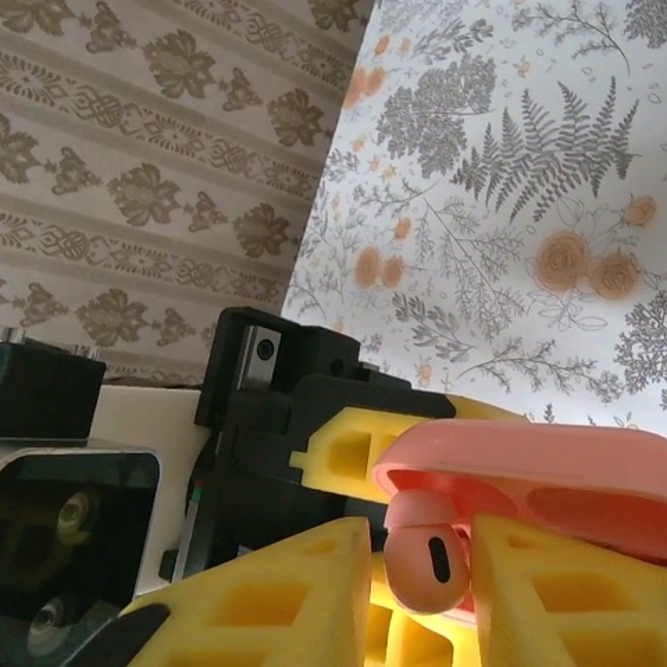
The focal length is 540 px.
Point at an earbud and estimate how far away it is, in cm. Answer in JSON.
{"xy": [427, 569], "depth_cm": 9.1}
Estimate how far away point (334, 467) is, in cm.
12.3
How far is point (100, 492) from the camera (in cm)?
9.9
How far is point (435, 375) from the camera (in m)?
0.42
